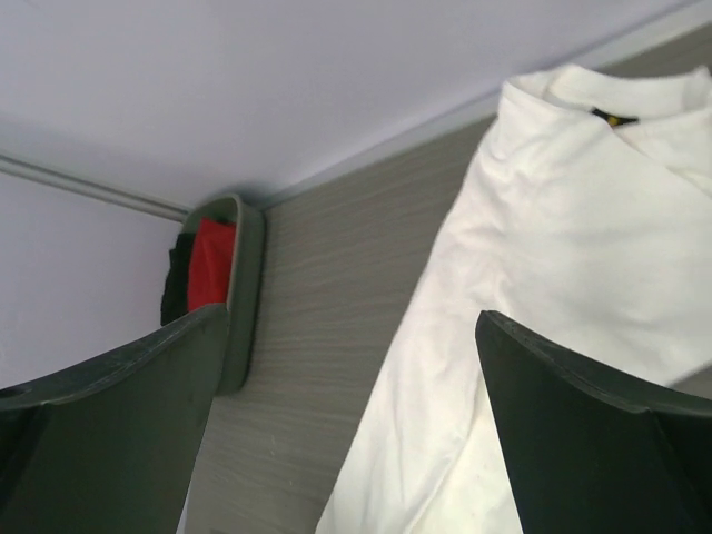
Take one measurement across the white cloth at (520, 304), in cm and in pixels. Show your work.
True size: about 23.2 cm
Edges: (427, 265), (684, 374)
Size in the image = sqrt((684 - 427)^2 + (374 - 265)^2) = 279 px
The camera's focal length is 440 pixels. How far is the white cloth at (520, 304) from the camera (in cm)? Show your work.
Depth = focal length * true size / size in the image = 440 * 23.2 / 279 = 36.6 cm
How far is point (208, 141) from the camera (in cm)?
60.3
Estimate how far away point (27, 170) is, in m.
0.689
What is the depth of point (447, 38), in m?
0.401
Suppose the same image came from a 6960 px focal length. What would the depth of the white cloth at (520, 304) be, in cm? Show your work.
Depth = focal length * true size / size in the image = 6960 * 23.2 / 279 = 578.8 cm
